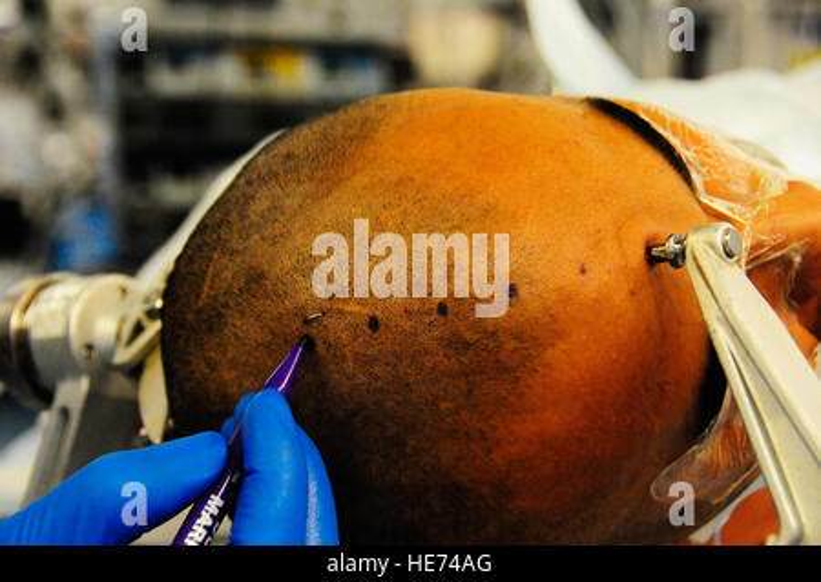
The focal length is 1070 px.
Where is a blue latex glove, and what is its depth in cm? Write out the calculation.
Location: (280, 478)
Opposite edges: (258, 393), (296, 544)
Size in pixels = √((296 − 258)² + (544 − 393)²) = 156 px
True size ≈ 4.8 cm
Distance = focal length × true size / size in pixels = 1070 × 4.8 / 156 = 32.9 cm
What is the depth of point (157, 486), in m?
0.328
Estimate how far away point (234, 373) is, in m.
0.376
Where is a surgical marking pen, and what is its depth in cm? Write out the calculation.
Location: (232, 467)
Opposite edges: (188, 544), (305, 336)
Size in pixels = √((305 − 188)² + (544 − 336)²) = 239 px
True size ≈ 7.4 cm
Distance = focal length × true size / size in pixels = 1070 × 7.4 / 239 = 33.1 cm
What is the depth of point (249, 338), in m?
0.373
